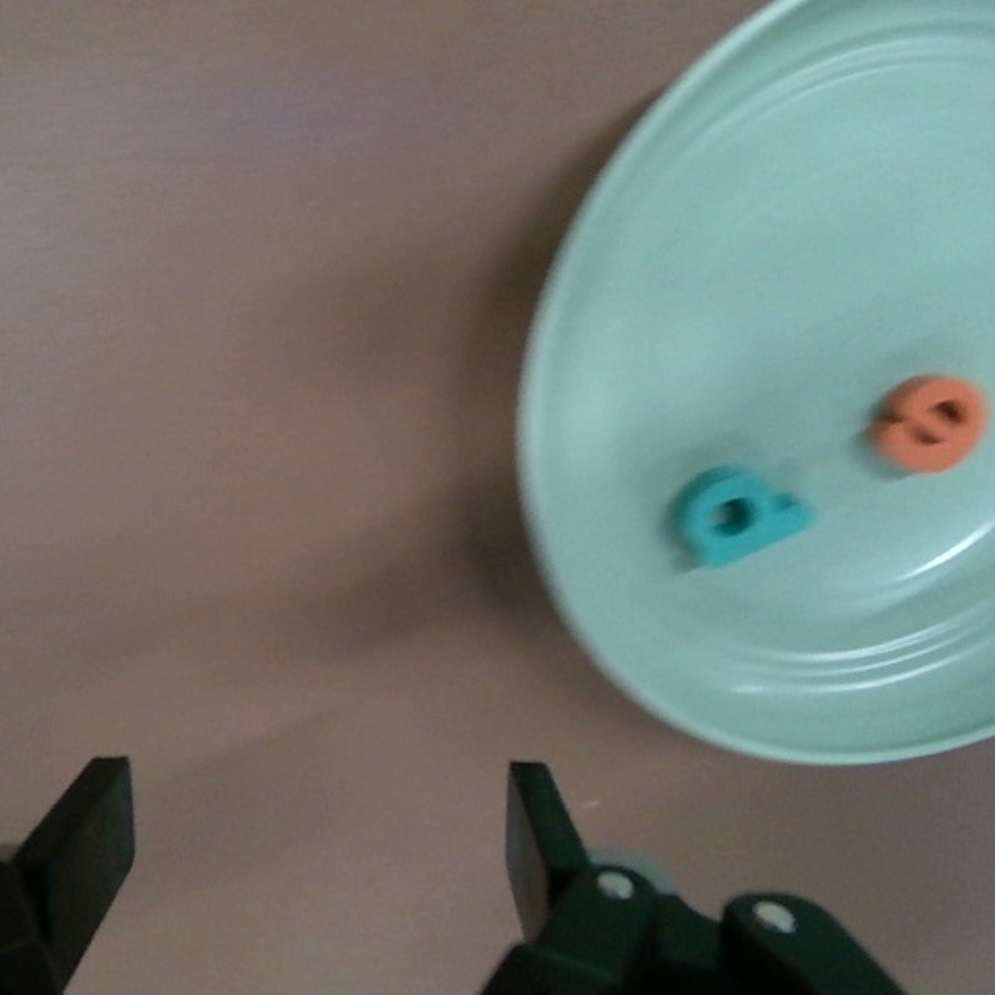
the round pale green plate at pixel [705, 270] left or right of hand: Right
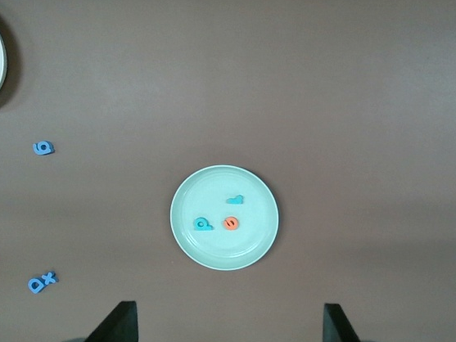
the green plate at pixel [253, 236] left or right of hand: Right
